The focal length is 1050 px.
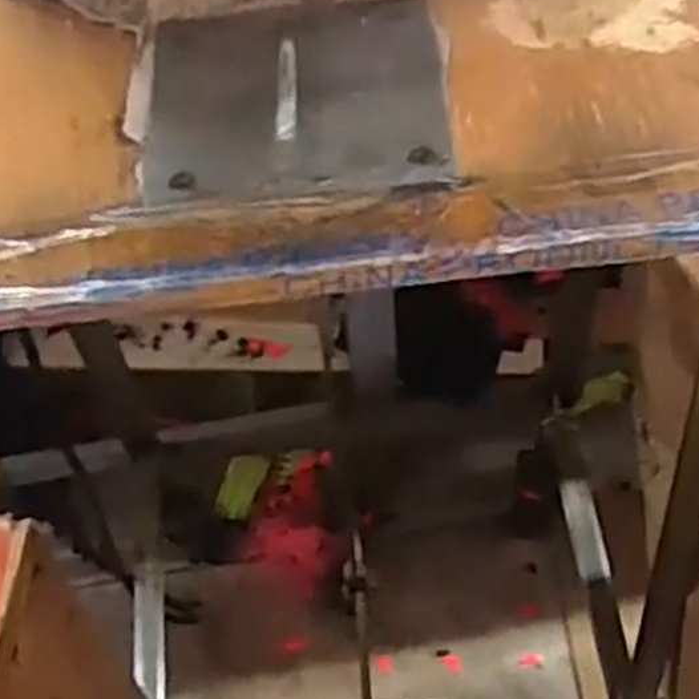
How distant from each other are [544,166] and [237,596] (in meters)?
0.823

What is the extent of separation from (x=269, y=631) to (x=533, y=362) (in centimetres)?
41.1

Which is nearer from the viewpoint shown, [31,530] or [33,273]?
[33,273]

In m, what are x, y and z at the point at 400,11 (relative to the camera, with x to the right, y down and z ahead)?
(0.024, -0.152, 0.513)

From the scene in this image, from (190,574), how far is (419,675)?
27.9cm

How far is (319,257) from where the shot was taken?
412mm

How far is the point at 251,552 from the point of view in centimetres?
117.0

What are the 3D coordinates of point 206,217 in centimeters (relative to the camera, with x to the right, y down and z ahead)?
(-5.6, -5.0, 42.8)

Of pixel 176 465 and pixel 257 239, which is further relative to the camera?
pixel 176 465

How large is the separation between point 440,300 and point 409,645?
37.3cm

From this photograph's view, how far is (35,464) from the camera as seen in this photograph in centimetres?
90.5

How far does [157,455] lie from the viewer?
3.575 ft

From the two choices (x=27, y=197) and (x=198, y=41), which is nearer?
(x=27, y=197)

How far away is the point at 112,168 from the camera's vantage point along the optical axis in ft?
1.502

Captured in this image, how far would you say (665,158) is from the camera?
1.419 ft

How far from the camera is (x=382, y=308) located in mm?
1042

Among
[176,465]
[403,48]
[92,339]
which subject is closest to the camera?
[403,48]

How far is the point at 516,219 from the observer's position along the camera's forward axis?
412mm

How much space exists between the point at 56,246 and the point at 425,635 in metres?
0.800

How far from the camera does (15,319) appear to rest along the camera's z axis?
41.4 centimetres

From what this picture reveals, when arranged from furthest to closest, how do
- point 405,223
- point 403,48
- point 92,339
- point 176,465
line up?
point 176,465 → point 92,339 → point 403,48 → point 405,223

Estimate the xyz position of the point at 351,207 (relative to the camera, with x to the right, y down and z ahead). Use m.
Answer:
(0.001, -0.054, 0.427)

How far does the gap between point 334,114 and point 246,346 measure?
718mm
